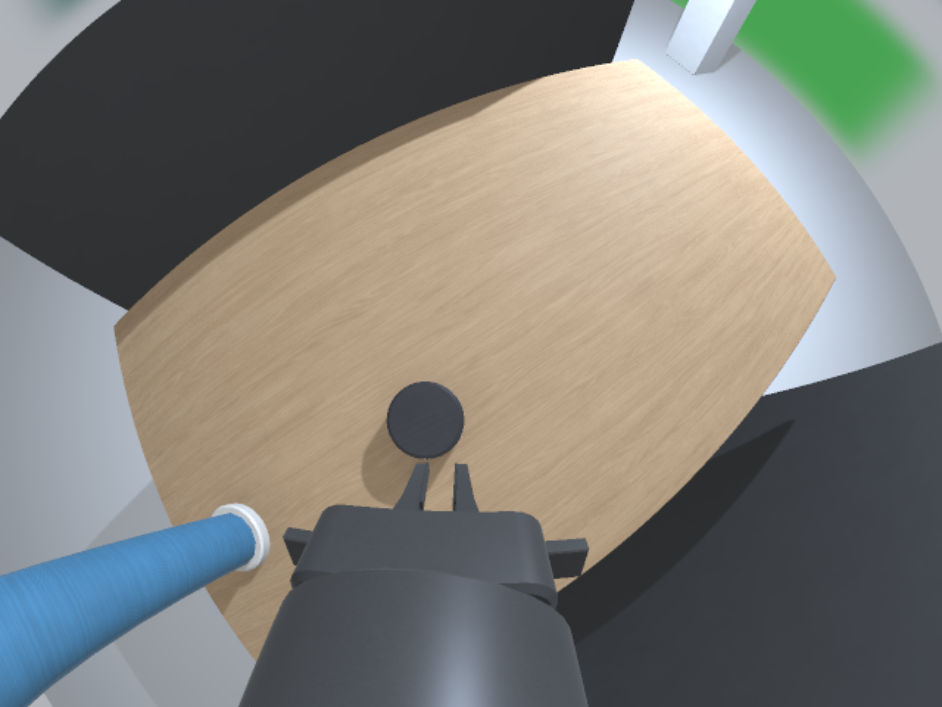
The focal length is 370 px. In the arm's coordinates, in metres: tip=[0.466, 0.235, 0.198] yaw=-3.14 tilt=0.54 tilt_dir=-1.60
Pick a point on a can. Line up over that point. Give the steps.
Can: pixel (426, 420)
Where the gripper would land: (452, 453)
Gap right in the image ≈ -0.029 m
Gap up in the image ≈ 0.035 m
Image right, in the arm's axes = (cos(yaw), sin(yaw)) = (cos(-3.14), sin(-3.14)) = (-1.000, -0.002)
Image up, in the arm's axes = (-sin(yaw), cos(yaw)) = (0.002, -1.000)
Move = gap right × image right + gap up × image up = -0.029 × (-1.000, -0.002) + 0.035 × (0.002, -1.000) = (0.029, -0.035) m
Target = tip + move = (0.466, 0.235) + (0.029, -0.035) = (0.495, 0.200) m
Length of the move = √(0.029² + (-0.035)²) = 0.045 m
Lined up before moving (within 0.02 m)? 0.045 ≥ 0.02, so no
